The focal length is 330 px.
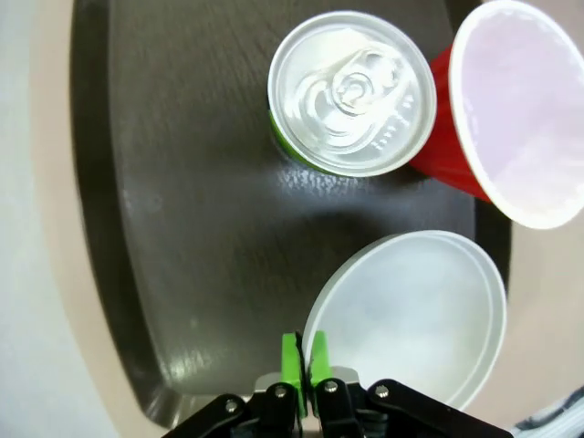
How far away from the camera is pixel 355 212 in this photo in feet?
0.707

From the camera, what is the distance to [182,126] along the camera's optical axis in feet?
0.640

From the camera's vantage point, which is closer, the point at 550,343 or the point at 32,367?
the point at 32,367

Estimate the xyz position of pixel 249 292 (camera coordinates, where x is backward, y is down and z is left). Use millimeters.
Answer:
(-219, 45, 24)

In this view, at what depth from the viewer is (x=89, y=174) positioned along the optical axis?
0.626 ft

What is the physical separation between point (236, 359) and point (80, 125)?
0.649ft

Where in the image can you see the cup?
(516,109)

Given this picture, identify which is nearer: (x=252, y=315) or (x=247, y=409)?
(x=247, y=409)

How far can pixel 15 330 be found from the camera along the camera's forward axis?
199 millimetres

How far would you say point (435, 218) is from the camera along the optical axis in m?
0.225

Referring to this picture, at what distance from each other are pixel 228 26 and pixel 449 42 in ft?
0.523

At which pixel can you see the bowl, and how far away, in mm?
(411,315), 172 mm

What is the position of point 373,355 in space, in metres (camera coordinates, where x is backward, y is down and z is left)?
(-0.175, 0.074, -0.051)

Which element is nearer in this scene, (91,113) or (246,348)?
(91,113)

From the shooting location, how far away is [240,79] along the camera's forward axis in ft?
0.633

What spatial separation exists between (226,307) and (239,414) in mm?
124

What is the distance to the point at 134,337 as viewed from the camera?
21.2 centimetres

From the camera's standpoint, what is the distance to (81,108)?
182 mm

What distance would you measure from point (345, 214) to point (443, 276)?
76 mm
